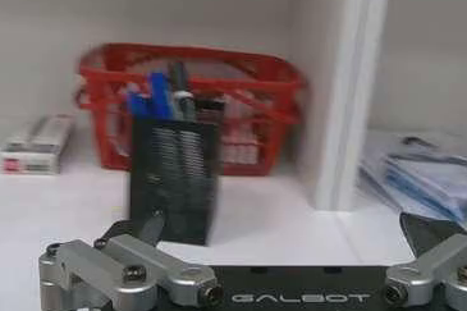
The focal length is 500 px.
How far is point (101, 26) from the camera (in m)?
0.663
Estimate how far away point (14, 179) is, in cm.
50.9
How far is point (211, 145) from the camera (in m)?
0.405
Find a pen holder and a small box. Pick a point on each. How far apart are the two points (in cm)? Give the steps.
Pen holder: at (175, 154), depth ~ 40.5 cm
Small box: at (32, 149), depth ~ 53.4 cm
Gap across the image ~ 17.5 cm
Depth gap = 53.4 - 40.5 = 12.9 cm
Total distance = sqrt(gap across the image**2 + depth gap**2) = sqrt(17.5**2 + 12.9**2) = 21.7 cm
